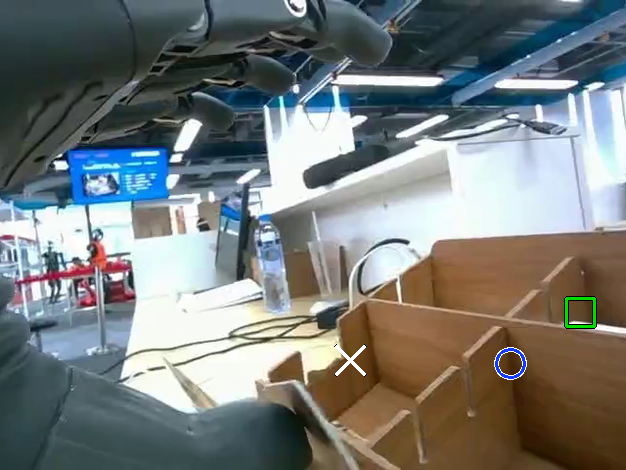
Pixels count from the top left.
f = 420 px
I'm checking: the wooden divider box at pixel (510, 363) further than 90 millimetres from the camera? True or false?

True.

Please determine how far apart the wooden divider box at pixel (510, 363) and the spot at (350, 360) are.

98 millimetres.

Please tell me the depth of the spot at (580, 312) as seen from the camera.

187 millimetres.

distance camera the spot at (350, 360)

245 millimetres.

